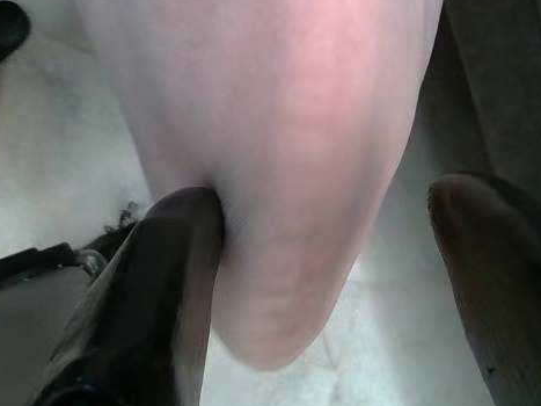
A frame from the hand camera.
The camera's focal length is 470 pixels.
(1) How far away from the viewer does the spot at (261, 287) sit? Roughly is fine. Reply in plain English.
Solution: The depth is 98 mm.
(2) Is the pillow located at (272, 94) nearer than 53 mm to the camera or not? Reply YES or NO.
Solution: NO
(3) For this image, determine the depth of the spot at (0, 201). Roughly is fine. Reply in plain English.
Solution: Maybe 609 mm.
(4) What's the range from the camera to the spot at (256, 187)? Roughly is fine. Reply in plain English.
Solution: I'd estimate 84 mm.
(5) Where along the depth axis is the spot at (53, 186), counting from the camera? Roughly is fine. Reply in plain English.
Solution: Close to 617 mm.
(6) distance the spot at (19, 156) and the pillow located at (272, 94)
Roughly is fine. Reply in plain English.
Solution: It's about 632 mm.
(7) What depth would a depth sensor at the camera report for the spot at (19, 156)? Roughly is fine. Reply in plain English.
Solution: The depth is 608 mm.
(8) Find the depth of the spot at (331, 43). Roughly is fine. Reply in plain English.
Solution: Approximately 75 mm.
